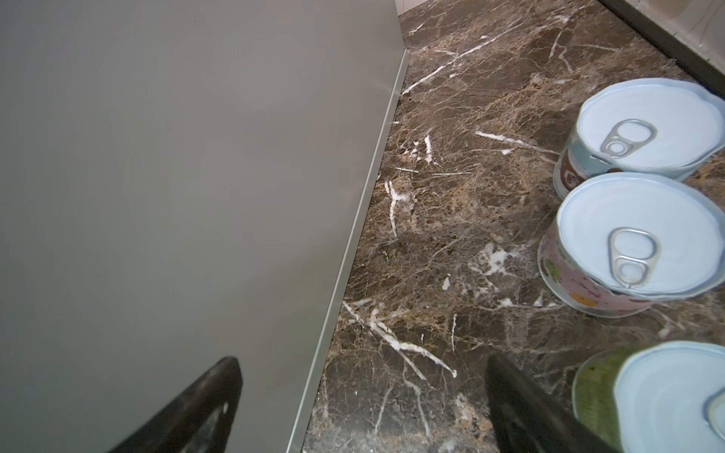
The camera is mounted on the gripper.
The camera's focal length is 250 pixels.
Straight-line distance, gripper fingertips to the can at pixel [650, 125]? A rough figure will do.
Looks like 9 inches.
